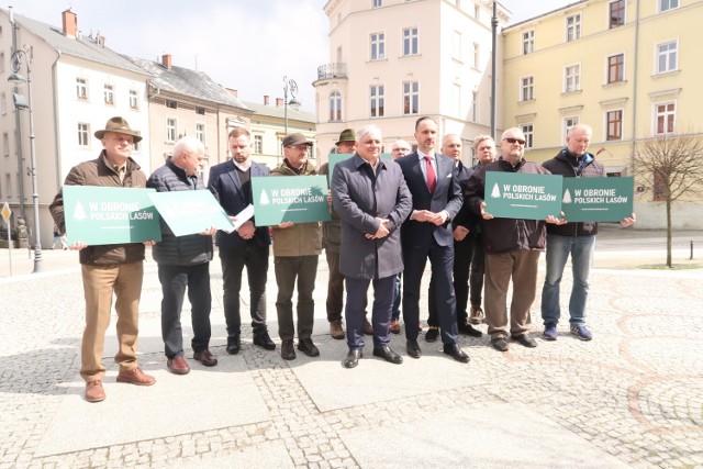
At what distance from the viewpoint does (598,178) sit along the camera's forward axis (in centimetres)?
536

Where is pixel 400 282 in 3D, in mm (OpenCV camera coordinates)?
(679, 671, 6371)

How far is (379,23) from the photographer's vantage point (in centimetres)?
3114

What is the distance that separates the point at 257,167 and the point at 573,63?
109 ft

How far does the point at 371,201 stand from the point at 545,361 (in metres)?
2.43

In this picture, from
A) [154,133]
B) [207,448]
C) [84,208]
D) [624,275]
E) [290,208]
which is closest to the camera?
[207,448]

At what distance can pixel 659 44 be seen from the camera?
27.5 meters

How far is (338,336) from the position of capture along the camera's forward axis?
5605mm

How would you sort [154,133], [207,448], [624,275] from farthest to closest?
1. [154,133]
2. [624,275]
3. [207,448]

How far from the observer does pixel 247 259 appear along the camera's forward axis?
5051mm

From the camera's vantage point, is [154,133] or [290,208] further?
[154,133]

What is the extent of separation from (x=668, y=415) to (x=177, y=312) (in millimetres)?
4285

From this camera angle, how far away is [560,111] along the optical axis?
3256 cm

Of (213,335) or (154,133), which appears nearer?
(213,335)

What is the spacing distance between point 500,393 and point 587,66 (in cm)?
3343

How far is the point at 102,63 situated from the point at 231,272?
34218 millimetres

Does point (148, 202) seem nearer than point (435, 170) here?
Yes

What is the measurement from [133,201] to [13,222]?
1443 inches

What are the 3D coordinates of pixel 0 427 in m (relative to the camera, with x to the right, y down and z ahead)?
(-2.63, 1.45, 3.44)

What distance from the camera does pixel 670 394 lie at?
3.86 meters

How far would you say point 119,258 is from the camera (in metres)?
4.00

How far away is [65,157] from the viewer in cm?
3052

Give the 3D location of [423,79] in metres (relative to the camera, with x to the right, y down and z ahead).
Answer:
(4.74, -10.21, 30.23)
